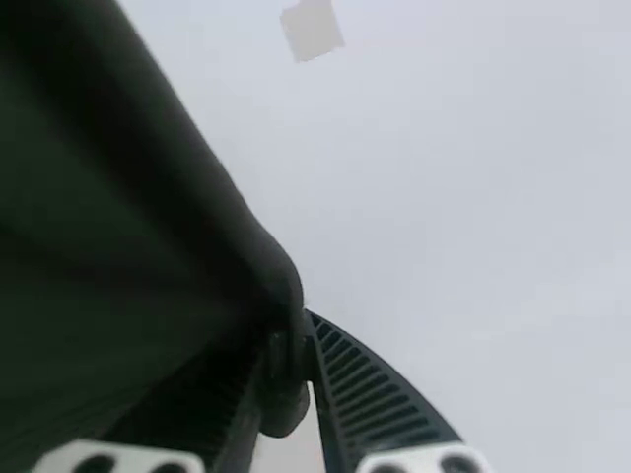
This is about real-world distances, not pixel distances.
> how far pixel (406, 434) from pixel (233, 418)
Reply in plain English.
As the crow flies, pixel (406, 434) to pixel (233, 418) is 33 millimetres.
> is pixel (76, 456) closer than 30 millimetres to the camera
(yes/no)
No.
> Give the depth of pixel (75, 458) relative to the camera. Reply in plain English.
Pixel (75, 458) sits 70 millimetres from the camera.
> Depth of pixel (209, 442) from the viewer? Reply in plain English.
The range from the camera to pixel (209, 442) is 80 millimetres.
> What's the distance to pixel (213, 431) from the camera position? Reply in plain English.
Pixel (213, 431) lies at roughly 83 millimetres from the camera.
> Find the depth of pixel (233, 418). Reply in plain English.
The range from the camera to pixel (233, 418) is 87 millimetres.
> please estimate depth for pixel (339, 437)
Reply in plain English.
Measured from the camera, pixel (339, 437) is 83 millimetres away.
